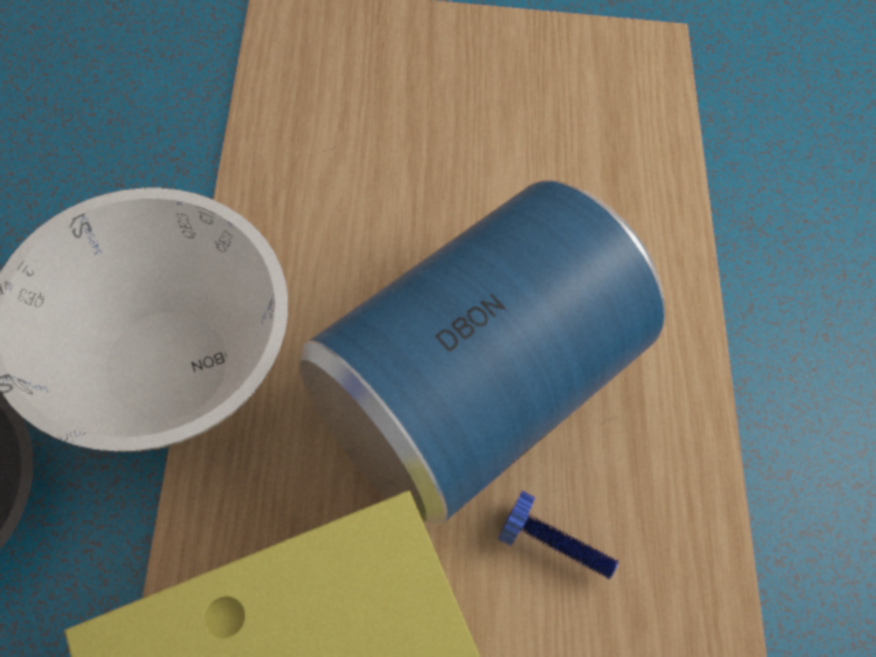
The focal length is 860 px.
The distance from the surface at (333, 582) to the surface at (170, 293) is 14.1 cm.
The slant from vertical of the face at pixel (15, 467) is 37°.
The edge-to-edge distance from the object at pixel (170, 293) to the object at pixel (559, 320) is 0.7 cm.
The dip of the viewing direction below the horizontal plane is 64°.
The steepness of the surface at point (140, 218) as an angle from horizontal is 69°.
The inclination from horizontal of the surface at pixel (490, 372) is 25°.
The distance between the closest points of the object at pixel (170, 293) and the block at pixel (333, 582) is 4.3 cm.
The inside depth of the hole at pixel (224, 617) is 0.4 cm.
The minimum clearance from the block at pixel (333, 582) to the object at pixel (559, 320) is 0.3 cm.
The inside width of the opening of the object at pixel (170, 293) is 8.7 cm.
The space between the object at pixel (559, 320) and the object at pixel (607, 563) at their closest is 1.2 cm.
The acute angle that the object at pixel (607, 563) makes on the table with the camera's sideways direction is 28°.
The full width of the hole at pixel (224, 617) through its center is 1.1 cm.
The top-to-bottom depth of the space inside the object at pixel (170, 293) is 4.5 cm.
